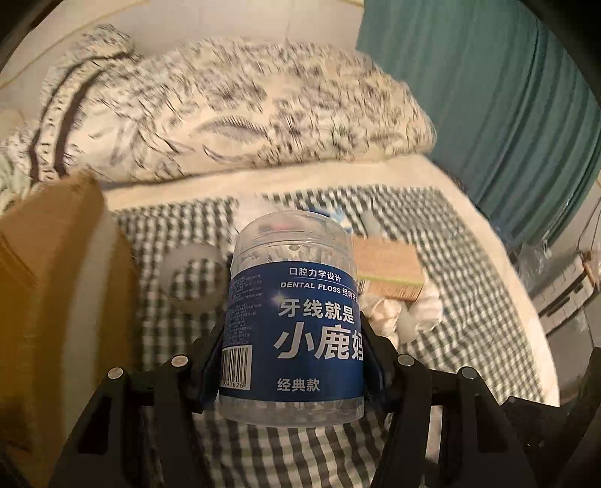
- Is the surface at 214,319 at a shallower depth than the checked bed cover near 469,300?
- Yes.
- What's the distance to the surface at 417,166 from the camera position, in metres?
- Approx. 0.526 metres.
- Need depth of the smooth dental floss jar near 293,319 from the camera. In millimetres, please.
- Approx. 74 millimetres.
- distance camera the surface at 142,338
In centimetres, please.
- Approx. 20.1 centimetres.
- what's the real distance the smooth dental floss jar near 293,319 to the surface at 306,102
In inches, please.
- Approx. 18.1 inches.
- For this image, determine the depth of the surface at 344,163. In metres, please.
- Approx. 0.475 metres.
